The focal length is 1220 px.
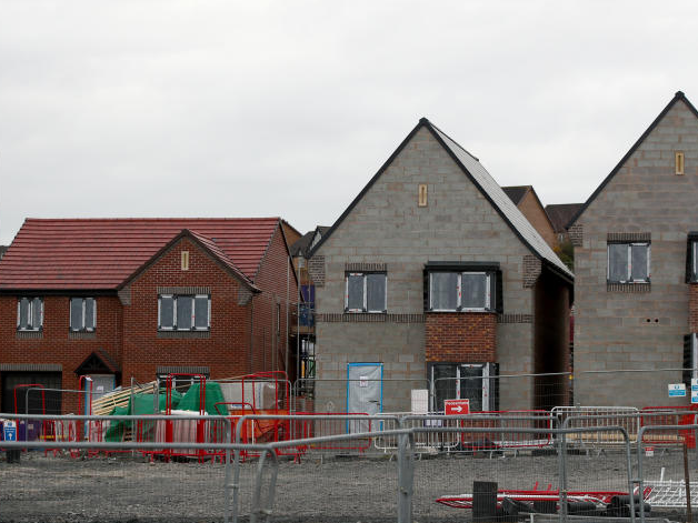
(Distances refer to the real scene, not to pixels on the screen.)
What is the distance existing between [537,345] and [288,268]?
15502mm

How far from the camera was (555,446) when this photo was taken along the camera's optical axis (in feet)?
43.3

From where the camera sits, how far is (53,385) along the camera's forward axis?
4598 cm

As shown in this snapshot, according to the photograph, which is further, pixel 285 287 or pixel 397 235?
pixel 285 287

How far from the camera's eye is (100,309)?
152 ft

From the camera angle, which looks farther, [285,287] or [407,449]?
[285,287]

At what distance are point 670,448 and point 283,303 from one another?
36095 millimetres

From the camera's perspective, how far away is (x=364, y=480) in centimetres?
1100

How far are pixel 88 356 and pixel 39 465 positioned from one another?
36.9 meters

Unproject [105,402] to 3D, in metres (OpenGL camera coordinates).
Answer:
(-7.32, -4.23, -36.42)

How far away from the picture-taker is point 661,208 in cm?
3794

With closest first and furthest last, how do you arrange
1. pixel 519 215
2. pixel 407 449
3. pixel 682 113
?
pixel 407 449
pixel 682 113
pixel 519 215

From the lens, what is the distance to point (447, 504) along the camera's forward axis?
13.1 metres

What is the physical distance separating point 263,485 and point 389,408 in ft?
96.0

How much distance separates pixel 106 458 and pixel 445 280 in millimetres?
30467

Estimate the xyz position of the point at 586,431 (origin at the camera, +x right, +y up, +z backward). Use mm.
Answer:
(2178, -1561, -11329)

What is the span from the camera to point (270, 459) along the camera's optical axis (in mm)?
8769

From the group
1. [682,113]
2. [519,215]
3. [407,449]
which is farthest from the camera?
[519,215]

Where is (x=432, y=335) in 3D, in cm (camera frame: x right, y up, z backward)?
(266, -237, -3895)

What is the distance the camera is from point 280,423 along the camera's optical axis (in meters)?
27.9

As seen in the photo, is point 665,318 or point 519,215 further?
point 519,215

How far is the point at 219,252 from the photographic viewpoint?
46358 mm

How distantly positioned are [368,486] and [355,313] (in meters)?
28.7
